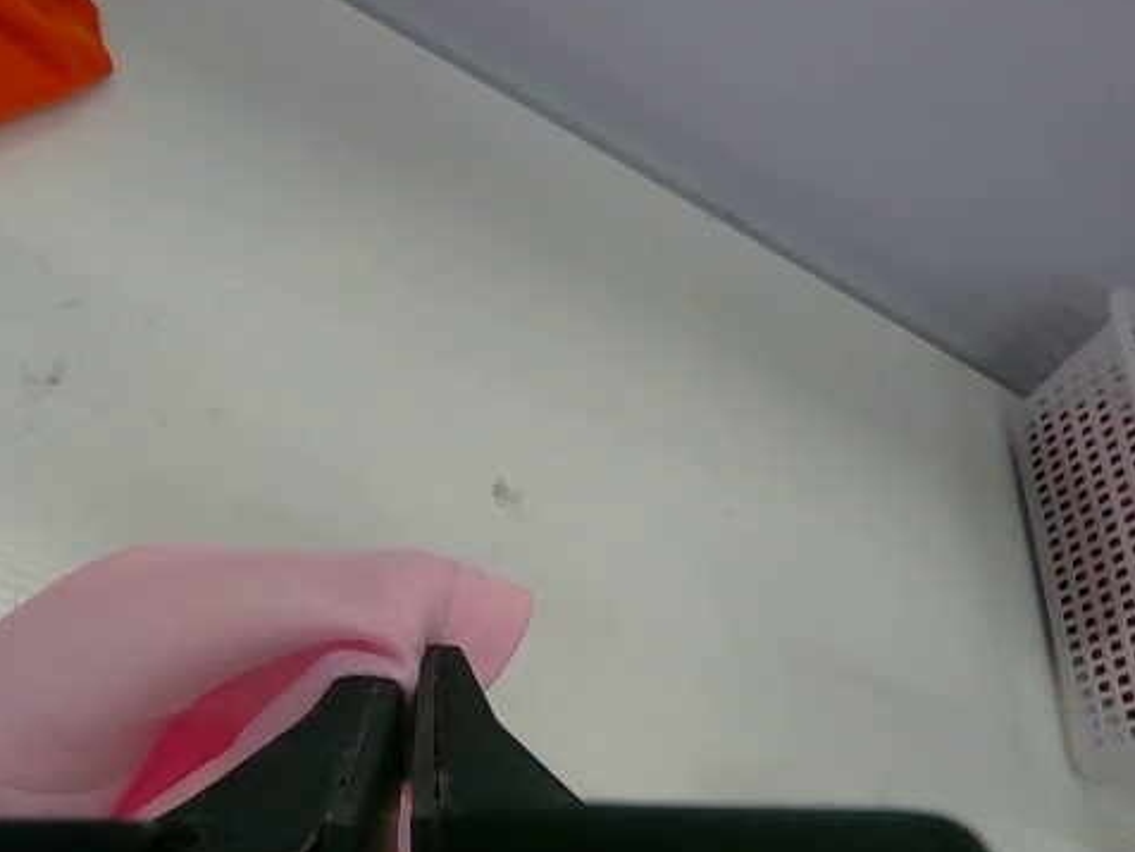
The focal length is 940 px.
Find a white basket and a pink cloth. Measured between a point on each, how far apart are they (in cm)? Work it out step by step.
White basket: at (1129, 602), depth ≈ 53.2 cm
Pink cloth: at (122, 690), depth ≈ 16.5 cm
Offset across the image ≈ 45.3 cm
Depth offset = 53.2 - 16.5 = 36.7 cm
Total distance = √(offset across the image² + depth offset²) = √(45.3² + 36.7²) = 58.3 cm
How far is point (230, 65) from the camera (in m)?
0.43
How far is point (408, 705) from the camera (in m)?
0.13
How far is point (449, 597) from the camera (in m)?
0.15
